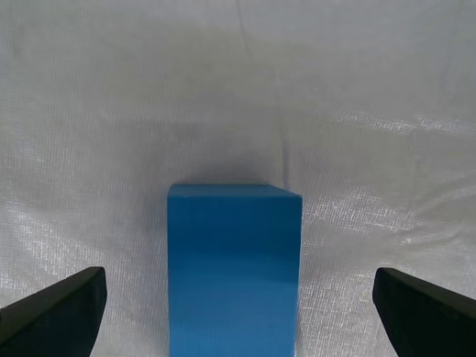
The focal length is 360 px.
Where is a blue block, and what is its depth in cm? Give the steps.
Pixel: (233, 234)
Edges: (169, 310), (295, 310)
Apparent size = 295 − 169 = 126 px
Actual size ≈ 3.9 cm
Depth = focal length × actual size ÷ apparent size = 360 × 3.9 ÷ 126 = 11.1 cm
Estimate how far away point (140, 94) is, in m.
0.13
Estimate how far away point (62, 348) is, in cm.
8.0
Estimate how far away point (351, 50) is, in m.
0.13
